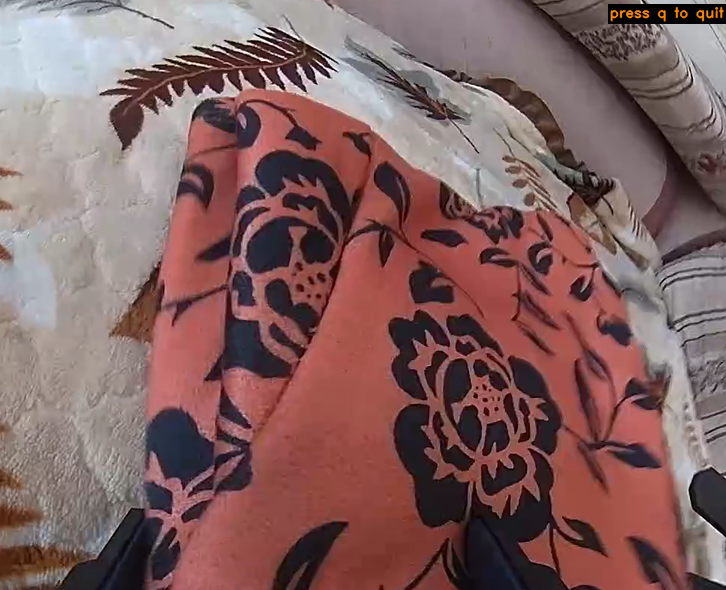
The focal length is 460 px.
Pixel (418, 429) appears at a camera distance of 4.2 in.
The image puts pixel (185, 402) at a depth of 3.6 in.
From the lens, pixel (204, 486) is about 3.3 in away.
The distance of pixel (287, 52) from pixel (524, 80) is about 15.9 in.
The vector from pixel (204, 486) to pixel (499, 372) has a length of 3.8 in.
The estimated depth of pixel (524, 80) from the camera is 22.0 in.
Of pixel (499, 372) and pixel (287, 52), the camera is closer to pixel (499, 372).
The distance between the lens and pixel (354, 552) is 3.2 in.
